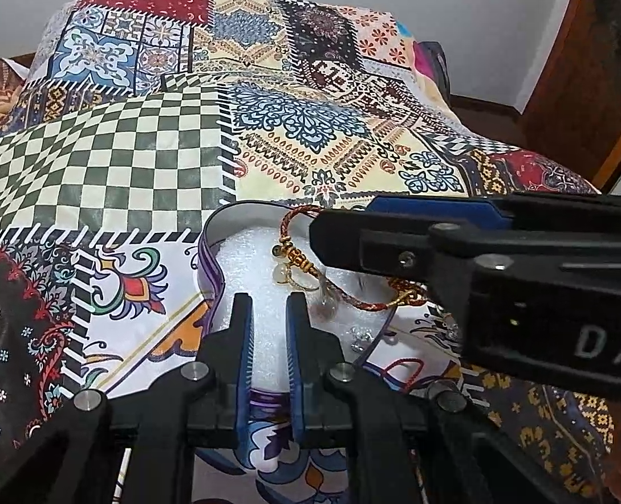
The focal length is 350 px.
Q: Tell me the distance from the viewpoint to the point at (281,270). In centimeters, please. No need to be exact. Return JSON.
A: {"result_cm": 17}
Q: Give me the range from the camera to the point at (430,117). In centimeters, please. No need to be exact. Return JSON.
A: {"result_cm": 54}
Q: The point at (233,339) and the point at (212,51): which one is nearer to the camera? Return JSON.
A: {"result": "point at (233,339)"}
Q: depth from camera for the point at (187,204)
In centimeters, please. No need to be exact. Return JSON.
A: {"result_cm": 20}
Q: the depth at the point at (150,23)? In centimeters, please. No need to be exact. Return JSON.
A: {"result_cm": 43}
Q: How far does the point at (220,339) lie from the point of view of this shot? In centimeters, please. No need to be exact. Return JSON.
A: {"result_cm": 9}
